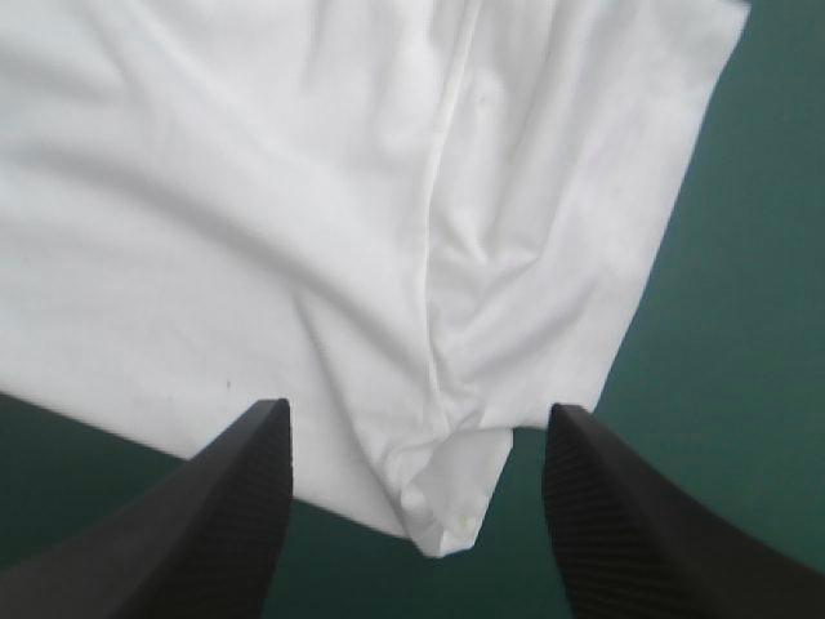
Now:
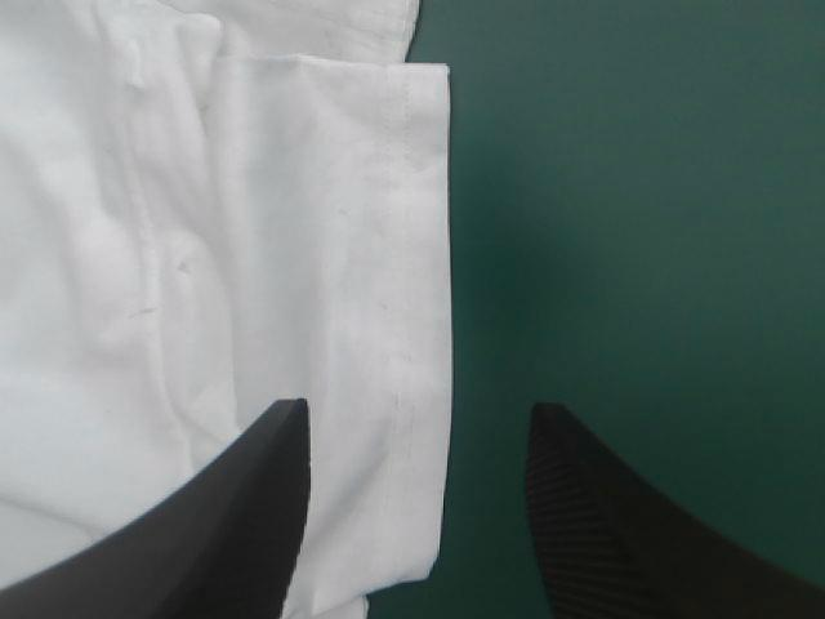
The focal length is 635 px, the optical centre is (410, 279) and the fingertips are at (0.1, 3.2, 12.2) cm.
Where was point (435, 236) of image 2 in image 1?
[681, 148]
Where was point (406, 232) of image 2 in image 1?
[659, 136]
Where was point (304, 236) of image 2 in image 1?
[580, 112]
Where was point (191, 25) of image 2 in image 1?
out of view
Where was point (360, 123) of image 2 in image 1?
[664, 29]
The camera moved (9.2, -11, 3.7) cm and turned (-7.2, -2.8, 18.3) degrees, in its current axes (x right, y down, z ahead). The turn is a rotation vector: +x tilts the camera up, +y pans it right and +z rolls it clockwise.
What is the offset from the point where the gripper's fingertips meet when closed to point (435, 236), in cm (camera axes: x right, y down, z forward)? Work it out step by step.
Same point in image 1: (681, 148)
Lens distortion: small
With the camera's turn undone = (681, 148) rotated by (7.2, 2.8, -18.3) degrees = (659, -31)
Disparity in y = -31 - 236 = -267 px
Pixels from centre = -31 - 279 = -310 px
Depth = (focal length * move down - pixels from centre * move ahead) / disparity = (635 * (-11) - (-310) * 3.7) / (-267) = (-6985 - (-1147)) / (-267) = -5838 / (-267) = 21.9 cm
Right of the camera = (x - centre x) * depth / focal length = (435 - 410) * 21.9 / 635 = 0.9 cm
Down from the camera = (y - centre y) * depth / focal length = (236 - 279) * 21.9 / 635 = -1.5 cm
Offset = (right, down, depth) - fingertips = (0.9, -1.5, 21.9) - (0.1, 3.2, 12.2) = (0.8, -4.7, 9.7) cm
Between the fingers? no
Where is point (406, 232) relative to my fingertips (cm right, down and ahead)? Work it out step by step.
Same point in image 1: (659, 136)
Lens distortion: small
With the camera's turn undone = (659, 136) rotated by (7.2, 2.8, -18.3) degrees = (632, -35)
Disparity in y = -35 - 232 = -267 px
Pixels from centre = -35 - 279 = -314 px
Depth = (focal length * move down - pixels from centre * move ahead) / disparity = (635 * (-11) - (-314) * 3.7) / (-267) = (-6985 - (-1161.8)) / (-267) = -5823.2 / (-267) = 21.8 cm
Right of the camera = (x - centre x) * depth / focal length = (406 - 410) * 21.8 / 635 = -0.1 cm
Down from the camera = (y - centre y) * depth / focal length = (232 - 279) * 21.8 / 635 = -1.6 cm
Offset = (right, down, depth) - fingertips = (-0.1, -1.6, 21.8) - (0.1, 3.2, 12.2) = (-0.2, -4.8, 9.6) cm
Between the fingers? no
